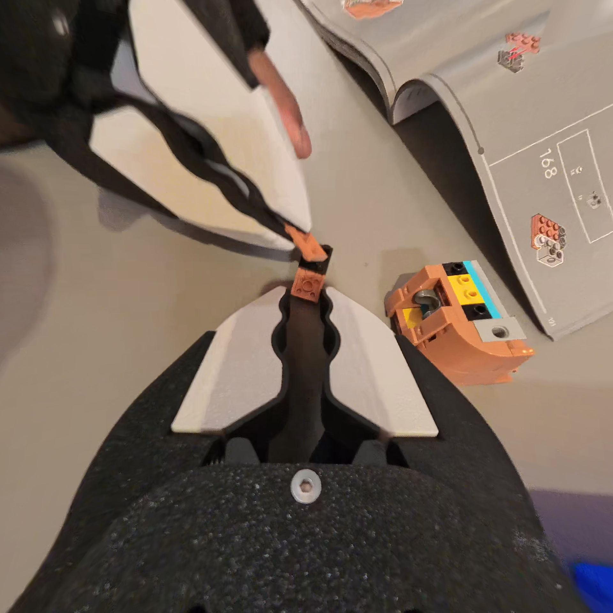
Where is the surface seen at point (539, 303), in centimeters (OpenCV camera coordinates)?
(12.5, -0.2, 13.8)

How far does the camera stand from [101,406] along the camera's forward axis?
0.160m

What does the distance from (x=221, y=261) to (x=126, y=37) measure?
104 mm

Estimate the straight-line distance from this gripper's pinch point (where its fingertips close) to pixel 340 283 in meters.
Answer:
0.026

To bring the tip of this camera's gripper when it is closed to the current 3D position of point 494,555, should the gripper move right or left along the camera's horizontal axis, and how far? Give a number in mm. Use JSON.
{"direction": "right", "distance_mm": 31}

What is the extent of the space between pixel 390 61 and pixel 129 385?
0.263 meters

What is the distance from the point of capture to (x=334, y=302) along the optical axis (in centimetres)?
11.4

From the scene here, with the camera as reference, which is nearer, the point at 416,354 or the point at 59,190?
the point at 416,354

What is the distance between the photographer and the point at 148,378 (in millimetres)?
160

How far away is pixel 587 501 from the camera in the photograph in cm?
12.4

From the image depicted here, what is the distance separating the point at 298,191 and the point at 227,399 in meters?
0.089

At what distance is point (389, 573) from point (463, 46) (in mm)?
263

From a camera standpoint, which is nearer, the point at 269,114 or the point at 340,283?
the point at 269,114

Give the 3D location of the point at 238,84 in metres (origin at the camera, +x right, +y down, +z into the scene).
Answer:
(-0.023, -0.077, 0.089)

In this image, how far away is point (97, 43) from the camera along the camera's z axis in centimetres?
9.2

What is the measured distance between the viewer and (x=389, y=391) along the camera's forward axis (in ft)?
0.243

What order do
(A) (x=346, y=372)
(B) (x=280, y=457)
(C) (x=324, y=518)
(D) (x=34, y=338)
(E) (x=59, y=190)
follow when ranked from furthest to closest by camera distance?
(E) (x=59, y=190)
(D) (x=34, y=338)
(B) (x=280, y=457)
(A) (x=346, y=372)
(C) (x=324, y=518)

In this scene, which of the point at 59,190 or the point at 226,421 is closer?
the point at 226,421

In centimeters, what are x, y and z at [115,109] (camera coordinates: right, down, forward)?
(-7.7, -8.0, 10.4)

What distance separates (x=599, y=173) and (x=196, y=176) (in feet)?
0.663

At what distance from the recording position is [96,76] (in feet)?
0.323

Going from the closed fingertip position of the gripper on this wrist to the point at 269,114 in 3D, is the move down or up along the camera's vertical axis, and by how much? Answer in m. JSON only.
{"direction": "up", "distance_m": 0.062}

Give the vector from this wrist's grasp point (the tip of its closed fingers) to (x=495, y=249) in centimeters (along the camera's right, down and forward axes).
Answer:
(11.3, -2.6, 0.8)

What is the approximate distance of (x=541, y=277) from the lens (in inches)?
5.41

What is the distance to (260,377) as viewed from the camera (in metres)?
0.077

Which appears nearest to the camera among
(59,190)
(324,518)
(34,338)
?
(324,518)
